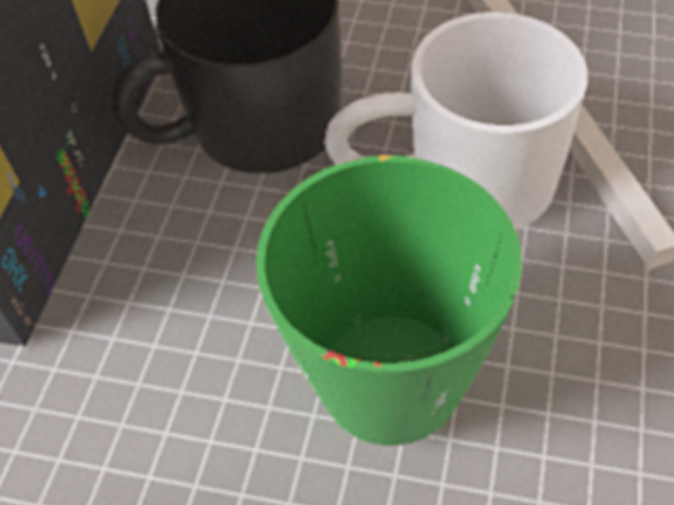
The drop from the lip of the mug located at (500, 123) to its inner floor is 6.9 cm.
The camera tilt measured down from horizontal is 54°.
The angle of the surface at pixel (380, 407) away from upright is 9°.
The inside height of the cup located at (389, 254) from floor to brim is 8.5 cm.
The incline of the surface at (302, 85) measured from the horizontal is 89°.
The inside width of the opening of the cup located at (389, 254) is 8.4 cm.
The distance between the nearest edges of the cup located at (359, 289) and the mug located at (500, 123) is 4.1 cm.
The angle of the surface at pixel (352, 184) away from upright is 6°.
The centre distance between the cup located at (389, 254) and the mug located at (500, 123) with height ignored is 12.2 cm.
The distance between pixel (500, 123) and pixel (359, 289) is 13.4 cm.
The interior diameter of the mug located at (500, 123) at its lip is 6.8 cm.
